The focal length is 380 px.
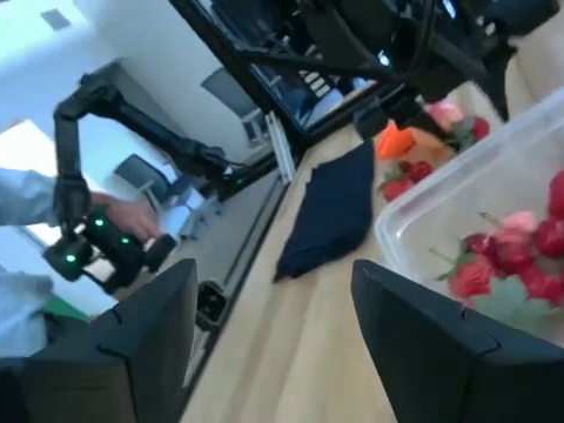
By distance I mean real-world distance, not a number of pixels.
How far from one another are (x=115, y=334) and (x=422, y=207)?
0.849ft

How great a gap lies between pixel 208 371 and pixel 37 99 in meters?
4.672

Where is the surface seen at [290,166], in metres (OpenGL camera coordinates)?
(0.015, 0.089, -0.763)

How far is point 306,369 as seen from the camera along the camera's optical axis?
33.4cm

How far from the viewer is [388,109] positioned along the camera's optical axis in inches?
14.76

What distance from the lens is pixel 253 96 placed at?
0.782 metres

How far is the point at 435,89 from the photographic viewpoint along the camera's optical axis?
0.328 m

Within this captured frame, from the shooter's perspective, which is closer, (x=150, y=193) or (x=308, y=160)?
(x=308, y=160)

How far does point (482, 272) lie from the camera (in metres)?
0.247

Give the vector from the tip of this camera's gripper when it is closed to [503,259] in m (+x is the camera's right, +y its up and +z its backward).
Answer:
(0.138, -0.012, -0.144)

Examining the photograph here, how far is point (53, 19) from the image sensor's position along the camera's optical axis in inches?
173.57

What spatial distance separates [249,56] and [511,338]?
746 millimetres

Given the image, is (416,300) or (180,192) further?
(180,192)

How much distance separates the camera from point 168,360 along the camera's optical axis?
0.075 metres

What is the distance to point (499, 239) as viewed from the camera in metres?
0.268

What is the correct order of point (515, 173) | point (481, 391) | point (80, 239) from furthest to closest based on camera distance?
1. point (80, 239)
2. point (515, 173)
3. point (481, 391)

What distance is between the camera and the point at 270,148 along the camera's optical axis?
923 millimetres

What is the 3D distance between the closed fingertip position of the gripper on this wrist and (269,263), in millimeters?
431

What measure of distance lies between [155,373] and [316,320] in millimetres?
325

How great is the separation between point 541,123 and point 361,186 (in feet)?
0.816

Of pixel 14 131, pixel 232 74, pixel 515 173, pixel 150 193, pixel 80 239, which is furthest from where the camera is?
pixel 150 193

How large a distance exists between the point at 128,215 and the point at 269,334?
45.4 cm

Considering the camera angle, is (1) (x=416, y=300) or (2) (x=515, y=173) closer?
(1) (x=416, y=300)

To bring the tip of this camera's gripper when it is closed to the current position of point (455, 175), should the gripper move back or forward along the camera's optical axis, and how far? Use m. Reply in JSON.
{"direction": "forward", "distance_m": 0.168}

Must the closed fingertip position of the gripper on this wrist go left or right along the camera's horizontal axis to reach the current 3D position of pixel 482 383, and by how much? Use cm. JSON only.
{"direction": "right", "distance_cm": 3.0}

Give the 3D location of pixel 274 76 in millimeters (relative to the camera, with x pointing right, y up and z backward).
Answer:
(-17, 272, -778)

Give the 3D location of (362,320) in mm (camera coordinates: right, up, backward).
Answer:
(21, -28, -102)
